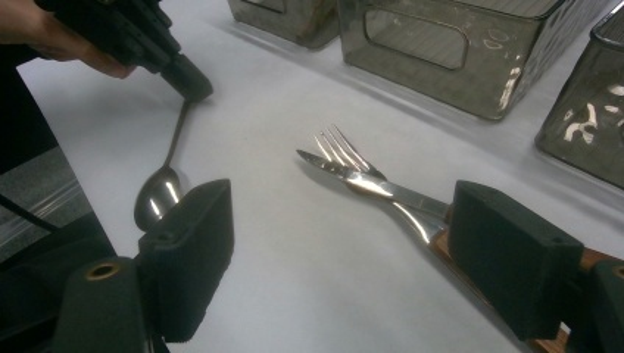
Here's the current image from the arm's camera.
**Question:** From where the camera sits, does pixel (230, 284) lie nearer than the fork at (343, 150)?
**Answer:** yes

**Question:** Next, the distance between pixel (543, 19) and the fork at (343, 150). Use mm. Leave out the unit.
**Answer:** 135

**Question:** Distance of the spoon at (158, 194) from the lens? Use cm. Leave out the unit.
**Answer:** 22.8

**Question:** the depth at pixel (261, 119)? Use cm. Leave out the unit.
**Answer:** 27.1

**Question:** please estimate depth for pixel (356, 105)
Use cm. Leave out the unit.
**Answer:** 26.2

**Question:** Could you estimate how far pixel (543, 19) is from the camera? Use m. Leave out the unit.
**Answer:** 0.167

